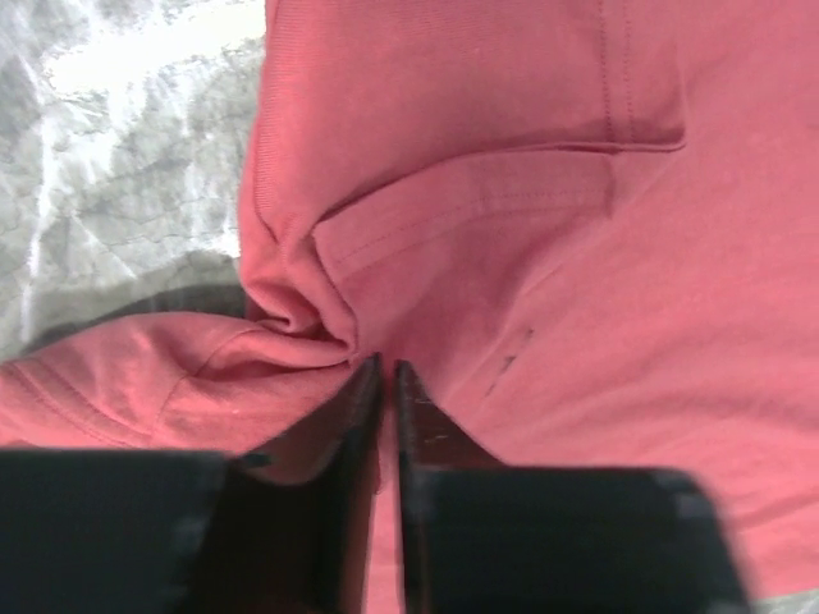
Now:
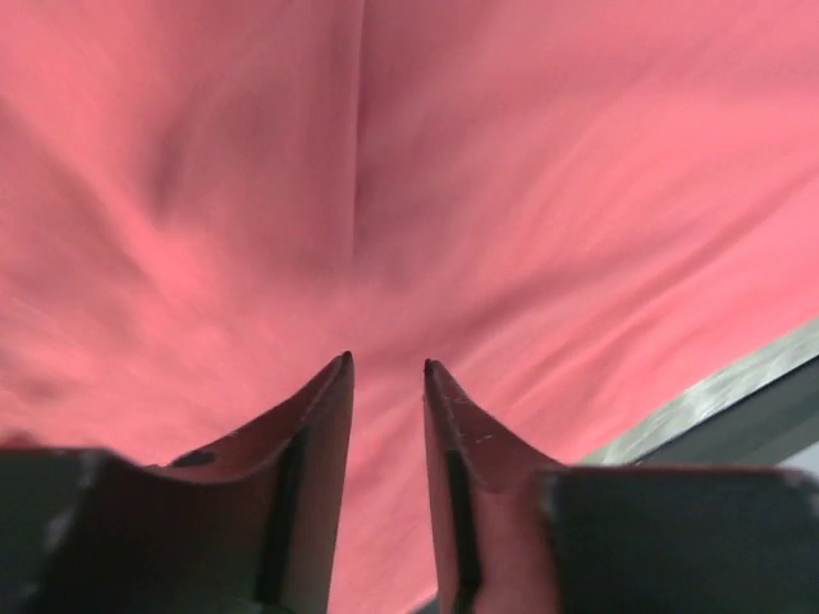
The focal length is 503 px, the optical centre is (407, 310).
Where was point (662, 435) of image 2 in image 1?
out of view
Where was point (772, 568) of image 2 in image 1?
on the gripper
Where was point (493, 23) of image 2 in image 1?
[649, 369]
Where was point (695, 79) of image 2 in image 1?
[774, 412]
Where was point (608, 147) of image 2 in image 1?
[703, 440]
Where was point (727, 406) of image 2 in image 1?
out of view
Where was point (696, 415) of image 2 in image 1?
out of view
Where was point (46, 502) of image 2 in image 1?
on the gripper
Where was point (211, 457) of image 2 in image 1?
on the gripper
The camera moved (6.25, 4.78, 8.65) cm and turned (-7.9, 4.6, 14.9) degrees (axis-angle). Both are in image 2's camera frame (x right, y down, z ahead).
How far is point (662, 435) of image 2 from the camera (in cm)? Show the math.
In image 1: out of view, so can't triangulate
Estimated depth ≈ 30.8 cm
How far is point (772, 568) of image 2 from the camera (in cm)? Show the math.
In image 1: it moves with the camera, so can't triangulate
Estimated depth ≈ 3.0 cm
